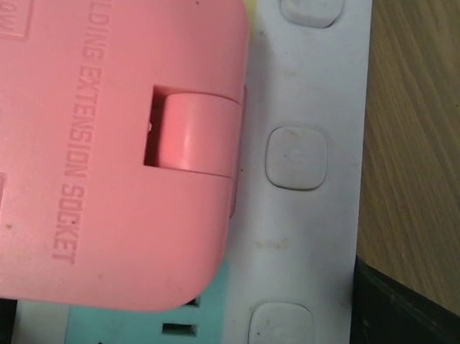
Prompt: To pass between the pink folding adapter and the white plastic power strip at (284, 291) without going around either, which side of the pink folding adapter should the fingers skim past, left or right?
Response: right

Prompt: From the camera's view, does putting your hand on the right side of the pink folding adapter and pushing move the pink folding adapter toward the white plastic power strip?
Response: no

